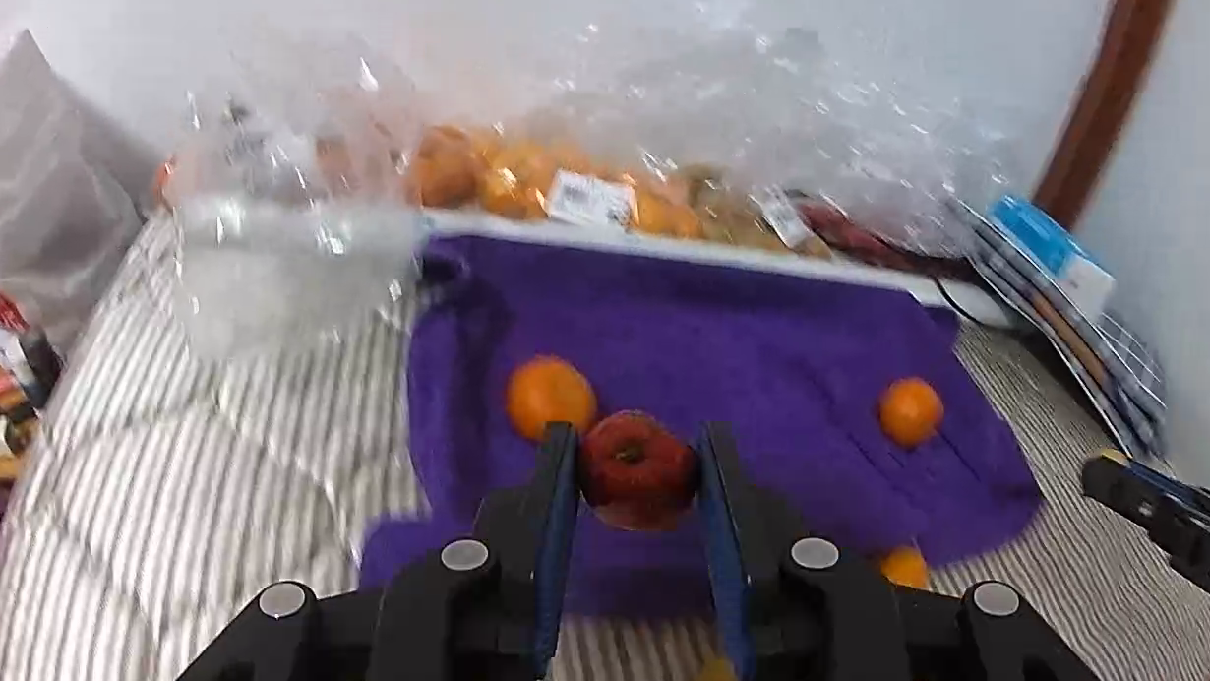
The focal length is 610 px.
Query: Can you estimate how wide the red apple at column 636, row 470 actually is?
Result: 2.3 centimeters.
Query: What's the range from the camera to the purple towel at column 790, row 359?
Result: 37.6 centimeters.
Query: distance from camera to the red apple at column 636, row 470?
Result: 10.8 centimeters.
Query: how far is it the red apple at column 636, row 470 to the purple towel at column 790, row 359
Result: 28.6 centimeters.
